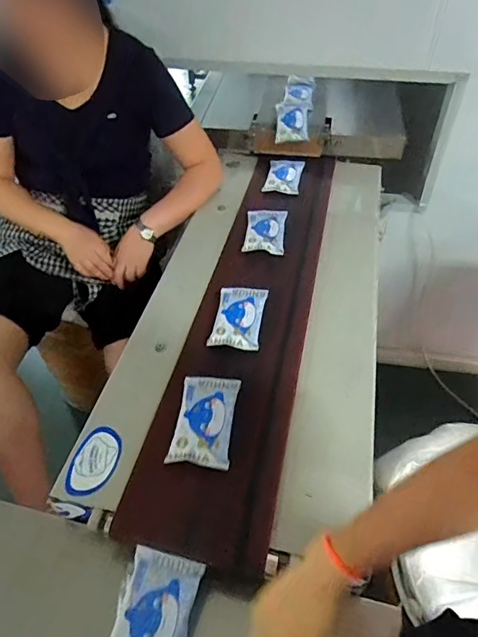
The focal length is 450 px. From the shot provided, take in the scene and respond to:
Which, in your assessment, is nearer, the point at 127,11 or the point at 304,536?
the point at 304,536

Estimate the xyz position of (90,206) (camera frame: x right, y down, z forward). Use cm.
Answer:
(-35.8, -26.9, 108.9)

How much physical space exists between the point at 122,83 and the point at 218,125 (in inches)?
20.85

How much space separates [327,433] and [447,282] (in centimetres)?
101.6

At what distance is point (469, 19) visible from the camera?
805mm

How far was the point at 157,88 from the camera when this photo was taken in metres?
0.98

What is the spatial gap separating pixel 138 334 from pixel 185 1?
0.74m

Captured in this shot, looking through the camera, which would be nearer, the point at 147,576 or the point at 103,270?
the point at 147,576

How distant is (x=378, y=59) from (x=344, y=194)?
373 millimetres

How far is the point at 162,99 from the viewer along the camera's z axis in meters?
1.00

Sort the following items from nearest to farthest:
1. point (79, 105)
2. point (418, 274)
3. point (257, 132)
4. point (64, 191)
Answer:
point (79, 105)
point (64, 191)
point (257, 132)
point (418, 274)

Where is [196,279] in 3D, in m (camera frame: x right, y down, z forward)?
(-0.084, -0.076, 0.890)

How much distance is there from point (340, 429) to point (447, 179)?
0.83m

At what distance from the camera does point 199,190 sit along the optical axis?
1069 millimetres

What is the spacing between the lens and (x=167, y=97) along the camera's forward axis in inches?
39.40

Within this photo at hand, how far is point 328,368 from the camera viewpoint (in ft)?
2.42

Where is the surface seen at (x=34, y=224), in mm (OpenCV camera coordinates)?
(-467, -214, 1032)

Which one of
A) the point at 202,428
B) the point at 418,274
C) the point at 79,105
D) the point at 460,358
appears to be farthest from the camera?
the point at 460,358

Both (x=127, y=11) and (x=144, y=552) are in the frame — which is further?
(x=127, y=11)

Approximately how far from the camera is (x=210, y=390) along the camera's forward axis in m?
0.69

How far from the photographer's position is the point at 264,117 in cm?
126.7

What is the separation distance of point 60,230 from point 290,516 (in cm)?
78.7

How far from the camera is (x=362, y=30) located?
2.913 feet
